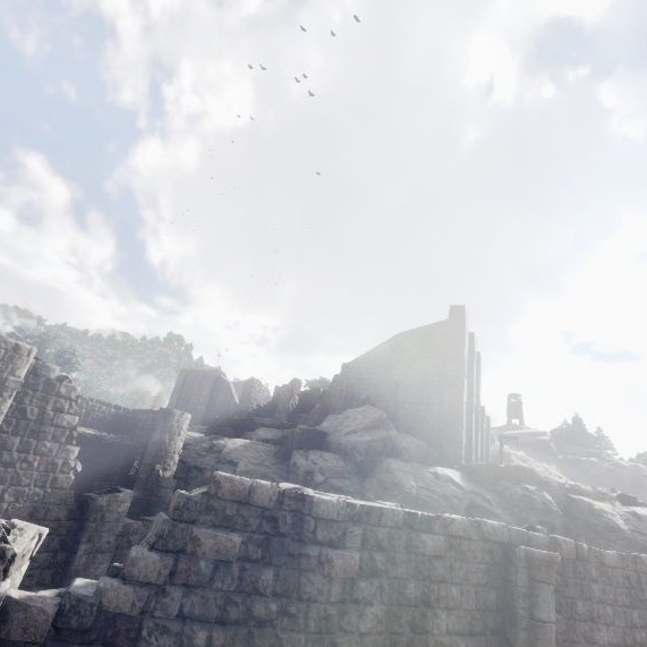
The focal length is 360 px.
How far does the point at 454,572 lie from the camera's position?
7.19 metres

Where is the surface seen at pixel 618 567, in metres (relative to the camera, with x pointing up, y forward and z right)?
(-6.39, 9.28, 7.65)

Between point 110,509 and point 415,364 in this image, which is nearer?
point 110,509

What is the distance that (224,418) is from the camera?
3079cm

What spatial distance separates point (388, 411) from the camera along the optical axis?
28.6 meters

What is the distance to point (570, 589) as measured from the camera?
839cm

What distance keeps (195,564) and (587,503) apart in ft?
72.3

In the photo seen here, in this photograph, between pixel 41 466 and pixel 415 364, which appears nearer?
pixel 41 466

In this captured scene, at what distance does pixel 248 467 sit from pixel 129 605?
57.0 ft

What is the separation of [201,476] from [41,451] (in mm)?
11150

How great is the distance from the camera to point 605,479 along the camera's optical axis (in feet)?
201

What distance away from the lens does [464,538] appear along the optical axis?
24.5 feet

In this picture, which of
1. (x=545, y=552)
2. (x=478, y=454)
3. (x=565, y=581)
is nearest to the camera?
(x=545, y=552)

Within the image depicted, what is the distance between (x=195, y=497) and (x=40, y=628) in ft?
7.31

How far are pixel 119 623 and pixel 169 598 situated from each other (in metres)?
0.64

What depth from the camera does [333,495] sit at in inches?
279

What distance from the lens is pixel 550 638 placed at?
699 centimetres

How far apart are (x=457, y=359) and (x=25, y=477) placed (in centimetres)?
2574

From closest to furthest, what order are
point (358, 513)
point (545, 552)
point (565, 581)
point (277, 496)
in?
point (277, 496) < point (358, 513) < point (545, 552) < point (565, 581)

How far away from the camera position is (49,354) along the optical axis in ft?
112

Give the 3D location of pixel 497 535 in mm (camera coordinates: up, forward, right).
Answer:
(-4669, 7792, 3801)

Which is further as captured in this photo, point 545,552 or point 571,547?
point 571,547

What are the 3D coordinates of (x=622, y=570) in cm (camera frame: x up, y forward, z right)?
(-653, 935, 783)
